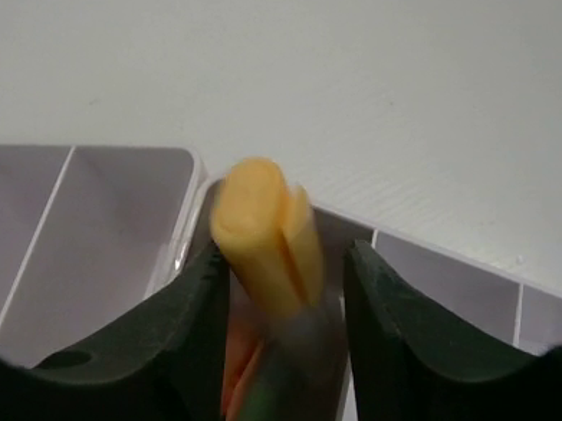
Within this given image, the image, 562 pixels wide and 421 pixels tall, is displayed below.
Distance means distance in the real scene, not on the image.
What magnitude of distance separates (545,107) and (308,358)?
212mm

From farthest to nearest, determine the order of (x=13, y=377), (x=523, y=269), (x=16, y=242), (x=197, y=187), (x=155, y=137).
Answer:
(x=155, y=137), (x=523, y=269), (x=16, y=242), (x=197, y=187), (x=13, y=377)

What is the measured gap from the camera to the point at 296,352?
0.526ft

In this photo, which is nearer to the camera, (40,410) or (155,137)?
(40,410)

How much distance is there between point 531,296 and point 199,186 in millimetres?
110

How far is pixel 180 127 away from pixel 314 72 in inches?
3.11

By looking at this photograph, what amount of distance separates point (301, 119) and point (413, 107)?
0.061 meters

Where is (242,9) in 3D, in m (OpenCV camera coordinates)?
(-0.023, -0.118, 0.324)

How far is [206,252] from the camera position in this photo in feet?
0.446

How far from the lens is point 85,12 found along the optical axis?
1.081 ft

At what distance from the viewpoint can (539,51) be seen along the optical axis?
11.99 inches

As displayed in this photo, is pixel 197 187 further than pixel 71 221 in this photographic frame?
No

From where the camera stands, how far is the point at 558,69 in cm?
30.1

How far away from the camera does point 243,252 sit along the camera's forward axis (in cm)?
12.4

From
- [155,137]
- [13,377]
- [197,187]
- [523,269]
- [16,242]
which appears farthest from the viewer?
[155,137]

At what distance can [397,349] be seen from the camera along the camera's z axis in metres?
0.081

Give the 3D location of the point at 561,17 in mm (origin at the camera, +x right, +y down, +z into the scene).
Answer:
(161, -110, 311)

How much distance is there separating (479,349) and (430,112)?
0.235 meters

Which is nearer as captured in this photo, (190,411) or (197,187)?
(190,411)

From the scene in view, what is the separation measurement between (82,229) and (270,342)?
6.8 cm

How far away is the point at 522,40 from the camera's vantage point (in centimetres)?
30.7

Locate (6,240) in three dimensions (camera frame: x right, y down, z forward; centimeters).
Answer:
(-10.0, 1.1, 20.8)

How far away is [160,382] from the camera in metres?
0.074
